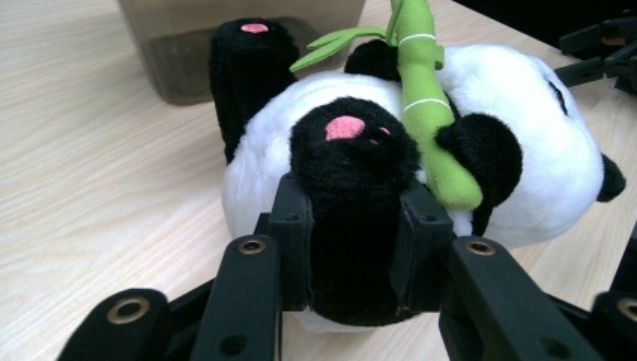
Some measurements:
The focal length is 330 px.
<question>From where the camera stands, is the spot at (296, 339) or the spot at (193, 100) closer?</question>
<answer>the spot at (296, 339)</answer>
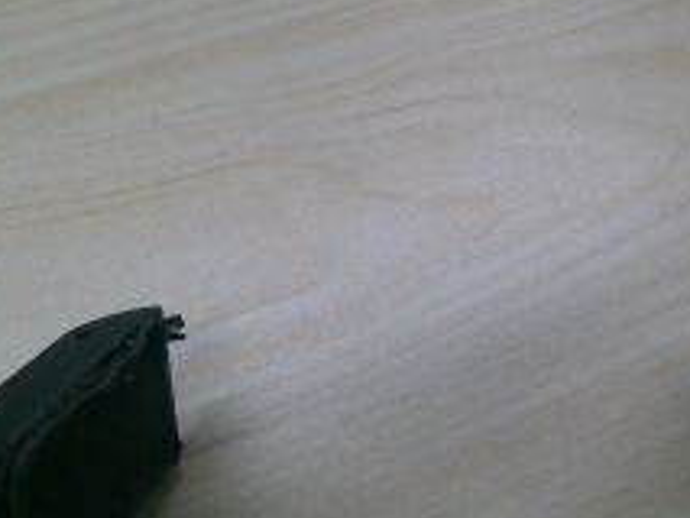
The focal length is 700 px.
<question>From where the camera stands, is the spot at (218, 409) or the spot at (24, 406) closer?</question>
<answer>the spot at (24, 406)</answer>
